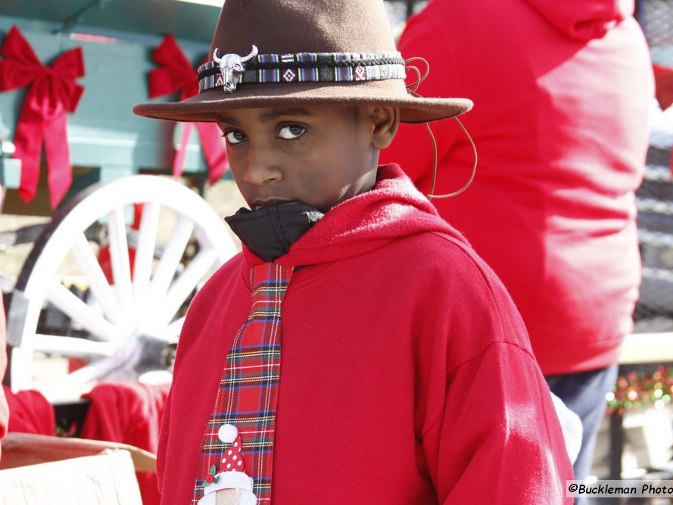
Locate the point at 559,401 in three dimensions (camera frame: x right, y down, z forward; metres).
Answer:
(0.41, 0.27, 3.24)

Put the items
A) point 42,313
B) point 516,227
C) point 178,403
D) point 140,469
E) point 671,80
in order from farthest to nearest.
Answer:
point 671,80 → point 42,313 → point 140,469 → point 516,227 → point 178,403

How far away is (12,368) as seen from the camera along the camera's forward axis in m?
5.52

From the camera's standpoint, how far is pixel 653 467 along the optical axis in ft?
27.9

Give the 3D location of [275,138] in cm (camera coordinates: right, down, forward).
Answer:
(-8, -15, 234)

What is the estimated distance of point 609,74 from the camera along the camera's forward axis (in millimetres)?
3902

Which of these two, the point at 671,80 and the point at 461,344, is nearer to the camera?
the point at 461,344

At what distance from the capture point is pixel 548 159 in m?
3.72

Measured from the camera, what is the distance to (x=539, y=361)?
3764 millimetres

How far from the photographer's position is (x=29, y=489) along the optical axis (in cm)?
352

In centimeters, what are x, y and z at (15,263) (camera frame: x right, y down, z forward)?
(-289, 10, 1581)

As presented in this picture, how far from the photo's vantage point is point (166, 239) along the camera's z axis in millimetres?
17240

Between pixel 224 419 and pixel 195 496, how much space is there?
113 millimetres

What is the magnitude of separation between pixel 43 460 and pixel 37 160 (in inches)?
82.4

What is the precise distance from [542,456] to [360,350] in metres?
0.28

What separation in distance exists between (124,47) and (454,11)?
10.5 feet

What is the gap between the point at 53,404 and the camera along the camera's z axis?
200 inches

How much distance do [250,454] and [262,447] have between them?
27 millimetres

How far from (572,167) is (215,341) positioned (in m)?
1.39

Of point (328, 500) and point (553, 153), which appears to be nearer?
point (328, 500)

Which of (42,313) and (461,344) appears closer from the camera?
(461,344)

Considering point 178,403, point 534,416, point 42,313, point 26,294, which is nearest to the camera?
point 534,416

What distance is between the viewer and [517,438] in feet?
6.83
